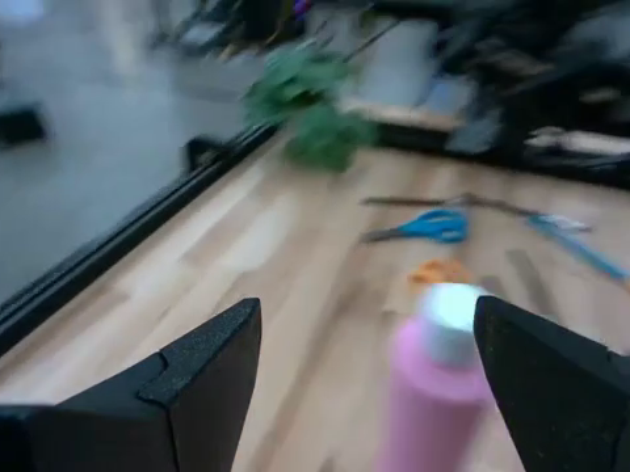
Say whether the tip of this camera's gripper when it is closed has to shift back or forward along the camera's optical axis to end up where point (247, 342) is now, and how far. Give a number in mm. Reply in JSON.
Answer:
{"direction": "back", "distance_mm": 17}

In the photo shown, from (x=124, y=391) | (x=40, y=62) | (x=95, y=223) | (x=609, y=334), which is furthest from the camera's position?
(x=40, y=62)

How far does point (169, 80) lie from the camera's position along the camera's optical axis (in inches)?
144.61

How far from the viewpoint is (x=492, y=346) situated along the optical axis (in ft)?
0.31

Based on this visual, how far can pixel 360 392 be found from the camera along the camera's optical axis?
31.5cm

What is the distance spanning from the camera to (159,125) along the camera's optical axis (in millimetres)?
2933

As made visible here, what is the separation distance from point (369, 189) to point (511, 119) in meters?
0.22

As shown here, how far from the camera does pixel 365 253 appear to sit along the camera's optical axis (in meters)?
0.45

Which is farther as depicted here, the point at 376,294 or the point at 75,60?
the point at 75,60

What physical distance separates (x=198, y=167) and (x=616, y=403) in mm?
569

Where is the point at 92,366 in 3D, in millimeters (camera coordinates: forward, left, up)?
(339, 176, -103)

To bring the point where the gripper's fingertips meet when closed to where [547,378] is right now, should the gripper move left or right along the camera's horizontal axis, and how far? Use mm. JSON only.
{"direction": "right", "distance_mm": 28}

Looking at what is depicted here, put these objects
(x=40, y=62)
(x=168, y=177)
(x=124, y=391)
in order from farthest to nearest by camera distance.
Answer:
1. (x=40, y=62)
2. (x=168, y=177)
3. (x=124, y=391)

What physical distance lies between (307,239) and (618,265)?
328 millimetres

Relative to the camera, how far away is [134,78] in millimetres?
3724

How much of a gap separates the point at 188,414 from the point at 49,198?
100.00 inches

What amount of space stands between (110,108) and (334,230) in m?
3.25

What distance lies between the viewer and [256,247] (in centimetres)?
46.0

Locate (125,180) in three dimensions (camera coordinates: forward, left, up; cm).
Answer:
(235.0, 103.1, 30.3)

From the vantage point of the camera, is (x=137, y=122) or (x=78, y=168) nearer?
(x=78, y=168)

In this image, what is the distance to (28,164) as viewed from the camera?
2.52m

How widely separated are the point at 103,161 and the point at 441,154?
239.4cm

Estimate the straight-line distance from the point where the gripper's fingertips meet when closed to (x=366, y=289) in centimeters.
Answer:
30.1

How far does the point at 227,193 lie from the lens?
0.55 m

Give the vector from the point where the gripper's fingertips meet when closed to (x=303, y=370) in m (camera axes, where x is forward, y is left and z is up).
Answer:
(0.223, 0.023, -0.085)

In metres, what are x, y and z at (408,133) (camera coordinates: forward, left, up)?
(0.664, -0.148, 0.161)
